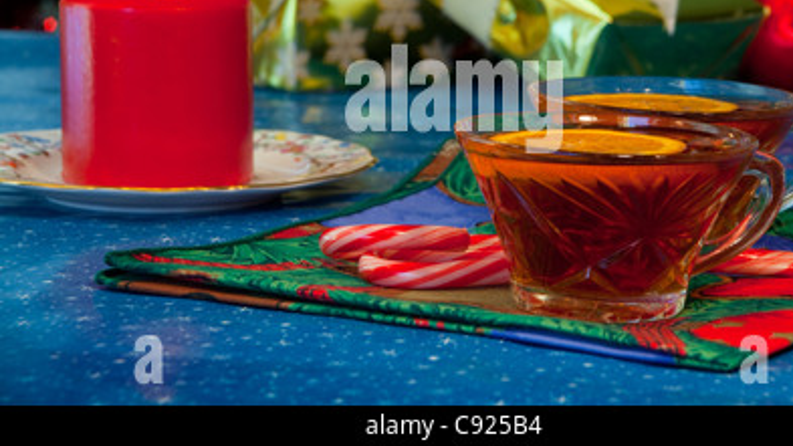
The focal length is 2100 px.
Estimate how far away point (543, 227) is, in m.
0.613
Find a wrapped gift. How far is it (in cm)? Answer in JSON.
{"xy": [335, 21], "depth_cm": 116.2}
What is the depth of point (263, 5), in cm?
116.4
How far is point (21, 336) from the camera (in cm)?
60.2
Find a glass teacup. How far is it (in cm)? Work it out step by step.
Position in the image: (616, 208)
Endpoints: (487, 204), (777, 208)
Size in pixels = √((777 − 487)² + (208 − 204)²) = 290 px
Real size ≈ 8.5 cm
Depth = focal length × real size ÷ size in pixels = 2100 × 8.5 ÷ 290 = 61.6 cm
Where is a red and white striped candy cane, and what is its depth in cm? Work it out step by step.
Position in the image: (436, 271)
Endpoints: (360, 273), (507, 269)
Size in pixels = √((507 − 360)² + (273 − 269)²) = 147 px
Real size ≈ 4.5 cm
Depth = focal length × real size ÷ size in pixels = 2100 × 4.5 ÷ 147 = 64.3 cm
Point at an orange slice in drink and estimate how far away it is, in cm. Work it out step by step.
Position in the image: (592, 142)
Endpoints: (493, 138), (685, 146)
Size in pixels = √((685 − 493)² + (146 − 138)²) = 192 px
Real size ≈ 5.7 cm
Depth = focal length × real size ÷ size in pixels = 2100 × 5.7 ÷ 192 = 62.3 cm
